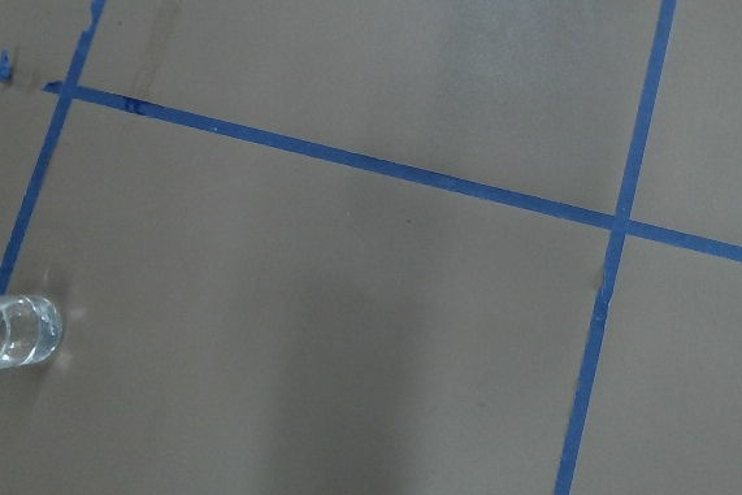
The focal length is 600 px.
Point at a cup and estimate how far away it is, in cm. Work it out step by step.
Location: (27, 333)
Edges: (31, 295), (31, 365)
Size in the image = 365 - 295 = 70 px
Physical size ≈ 4.6 cm
Depth = focal length * physical size / size in the image = 600 * 4.6 / 70 = 39.4 cm
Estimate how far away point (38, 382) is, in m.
0.41
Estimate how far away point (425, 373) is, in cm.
39.8
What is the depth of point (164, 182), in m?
0.42
